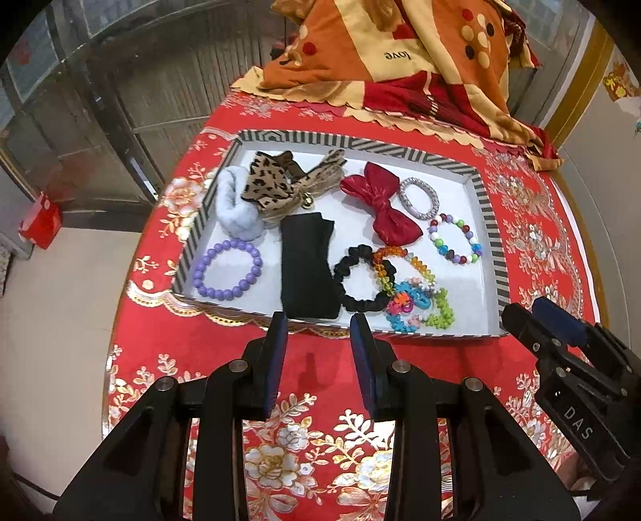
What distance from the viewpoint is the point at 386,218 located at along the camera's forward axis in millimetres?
247

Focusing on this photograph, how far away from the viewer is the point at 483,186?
0.851 ft

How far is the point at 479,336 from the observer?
0.181 m

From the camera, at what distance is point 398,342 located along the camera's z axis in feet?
0.709

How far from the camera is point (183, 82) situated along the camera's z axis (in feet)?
1.856

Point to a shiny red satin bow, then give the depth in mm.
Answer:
(381,202), 252 mm

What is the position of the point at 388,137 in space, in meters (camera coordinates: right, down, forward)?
(0.111, -0.195, 0.343)

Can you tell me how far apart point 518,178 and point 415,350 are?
40.1cm

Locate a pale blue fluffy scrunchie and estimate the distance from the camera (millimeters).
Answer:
[236, 209], 212 millimeters

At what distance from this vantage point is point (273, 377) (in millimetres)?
84

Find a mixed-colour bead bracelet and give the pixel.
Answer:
(455, 239)

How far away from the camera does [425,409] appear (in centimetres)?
5.8

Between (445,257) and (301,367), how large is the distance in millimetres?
193

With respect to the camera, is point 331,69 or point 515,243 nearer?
point 515,243

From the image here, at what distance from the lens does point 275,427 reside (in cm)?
18.1

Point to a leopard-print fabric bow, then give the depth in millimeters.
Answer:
(267,185), 217 millimeters

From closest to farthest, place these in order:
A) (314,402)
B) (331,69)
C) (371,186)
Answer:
(314,402), (371,186), (331,69)

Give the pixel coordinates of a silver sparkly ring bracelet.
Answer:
[419, 196]

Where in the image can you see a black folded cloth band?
[307,267]

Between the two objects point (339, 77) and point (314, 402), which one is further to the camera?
point (339, 77)

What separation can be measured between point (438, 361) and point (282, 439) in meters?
0.165

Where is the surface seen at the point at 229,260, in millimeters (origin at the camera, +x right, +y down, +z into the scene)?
(-90, -2, 243)

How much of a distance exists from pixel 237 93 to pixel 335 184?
0.313 metres
